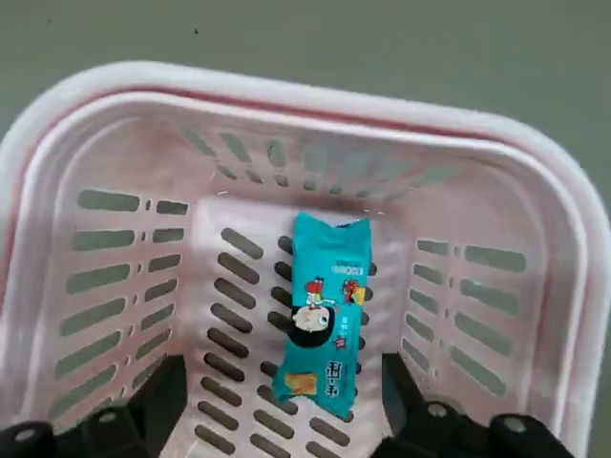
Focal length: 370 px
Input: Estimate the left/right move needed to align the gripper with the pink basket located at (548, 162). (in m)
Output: right: 0.084 meters
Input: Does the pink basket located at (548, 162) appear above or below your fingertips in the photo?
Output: above
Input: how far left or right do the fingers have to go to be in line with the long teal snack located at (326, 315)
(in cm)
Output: right: 2.1 centimeters
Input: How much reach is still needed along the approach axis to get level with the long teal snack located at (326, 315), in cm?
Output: 7.6 centimeters
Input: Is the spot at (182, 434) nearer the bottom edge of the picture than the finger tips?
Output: yes
